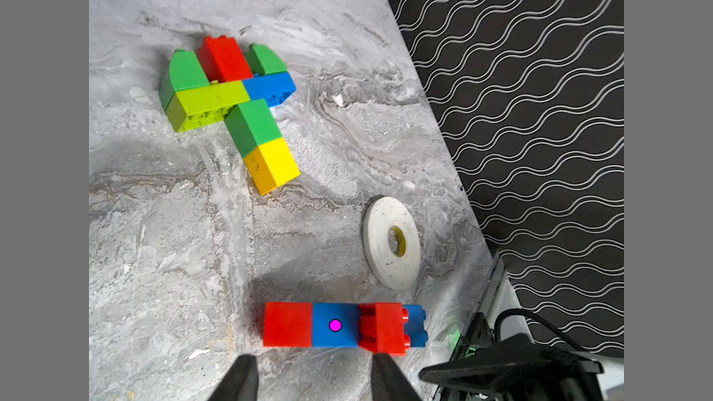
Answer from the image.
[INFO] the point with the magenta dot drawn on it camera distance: 23.1 cm
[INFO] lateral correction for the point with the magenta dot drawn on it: right
